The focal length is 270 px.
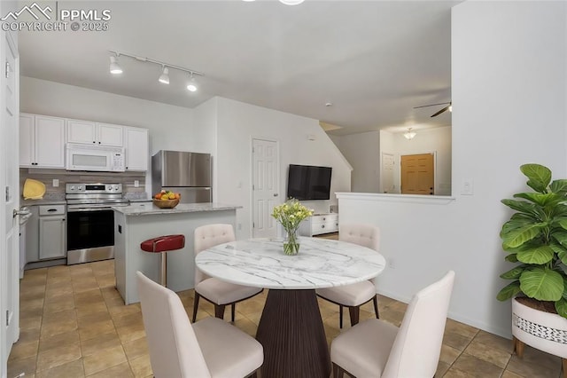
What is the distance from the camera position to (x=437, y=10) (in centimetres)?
243

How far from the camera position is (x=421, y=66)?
3568 millimetres

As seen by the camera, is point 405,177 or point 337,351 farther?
point 405,177

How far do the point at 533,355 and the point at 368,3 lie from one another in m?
3.03

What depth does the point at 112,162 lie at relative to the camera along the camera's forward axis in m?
4.47

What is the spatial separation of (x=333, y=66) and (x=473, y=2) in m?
1.63

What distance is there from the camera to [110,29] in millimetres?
2711

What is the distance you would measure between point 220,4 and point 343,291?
2587 mm

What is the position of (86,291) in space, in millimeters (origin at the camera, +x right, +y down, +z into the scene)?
(-2291, 1189, 3105)

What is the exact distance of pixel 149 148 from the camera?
5.13 meters

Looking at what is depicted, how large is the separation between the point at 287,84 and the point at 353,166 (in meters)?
4.71

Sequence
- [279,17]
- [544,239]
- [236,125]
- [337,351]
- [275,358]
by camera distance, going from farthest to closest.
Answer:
1. [236,125]
2. [279,17]
3. [544,239]
4. [275,358]
5. [337,351]

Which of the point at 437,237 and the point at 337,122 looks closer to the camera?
the point at 437,237

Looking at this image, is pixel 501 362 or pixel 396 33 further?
pixel 396 33

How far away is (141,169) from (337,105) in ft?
12.8

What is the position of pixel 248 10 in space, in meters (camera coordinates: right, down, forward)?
(-0.32, -1.62, 2.43)

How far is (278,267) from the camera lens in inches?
57.5

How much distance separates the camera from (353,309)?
1.95 metres

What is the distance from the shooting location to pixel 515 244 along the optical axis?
172 centimetres

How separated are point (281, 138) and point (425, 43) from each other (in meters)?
3.28

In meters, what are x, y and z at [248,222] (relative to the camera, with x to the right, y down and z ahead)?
(-0.68, 0.65, 5.20)

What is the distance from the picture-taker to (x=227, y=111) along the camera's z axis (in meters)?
4.91

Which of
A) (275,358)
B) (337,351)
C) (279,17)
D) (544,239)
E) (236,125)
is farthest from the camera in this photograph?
(236,125)
